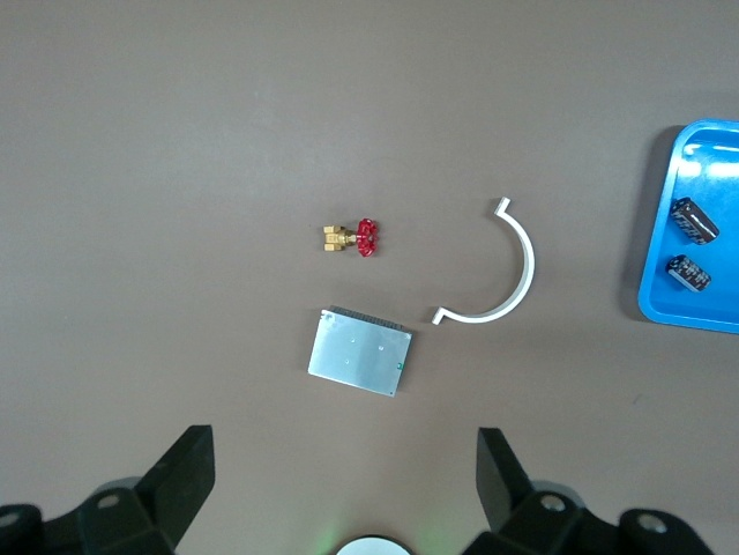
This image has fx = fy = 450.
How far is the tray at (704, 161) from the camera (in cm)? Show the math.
True size ~ 26.0 cm
Opposite edges: (688, 125), (688, 326)
Size in the image = 326 - 125 = 201 px
Depth = focal length * true size / size in the image = 450 * 26.0 / 201 = 58.2 cm
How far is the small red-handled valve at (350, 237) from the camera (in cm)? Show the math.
True size ~ 7.3 cm
Opposite edges: (325, 237), (377, 237)
Size in the image = 377 - 325 = 52 px
Depth = focal length * true size / size in the image = 450 * 7.3 / 52 = 63.2 cm
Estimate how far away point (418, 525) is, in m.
0.712
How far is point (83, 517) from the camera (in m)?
0.101
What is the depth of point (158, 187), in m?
0.655
